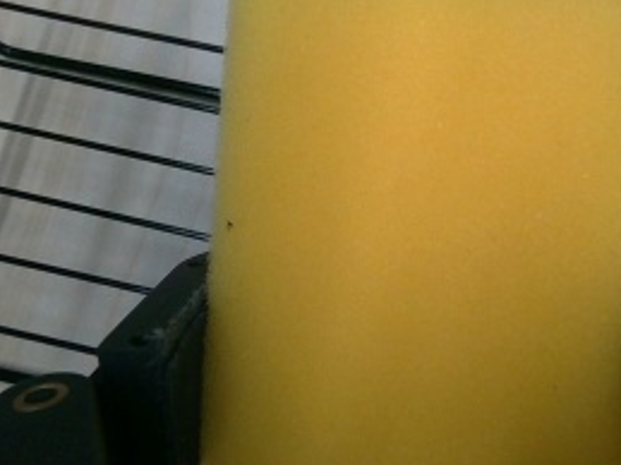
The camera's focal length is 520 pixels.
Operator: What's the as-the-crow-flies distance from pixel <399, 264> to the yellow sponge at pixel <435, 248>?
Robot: The estimated distance from the yellow sponge at pixel <435, 248> to pixel <399, 264> is 0.6 cm.
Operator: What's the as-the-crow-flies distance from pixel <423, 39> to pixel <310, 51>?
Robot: The estimated distance from pixel <310, 51> to pixel <423, 39> is 1.6 cm.
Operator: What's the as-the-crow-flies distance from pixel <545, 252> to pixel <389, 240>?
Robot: The estimated distance from pixel <389, 240> to pixel <545, 252> is 2.2 cm.
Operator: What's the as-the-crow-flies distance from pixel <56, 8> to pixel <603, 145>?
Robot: The estimated distance from pixel <603, 145> to pixel <56, 8> is 19.6 cm.
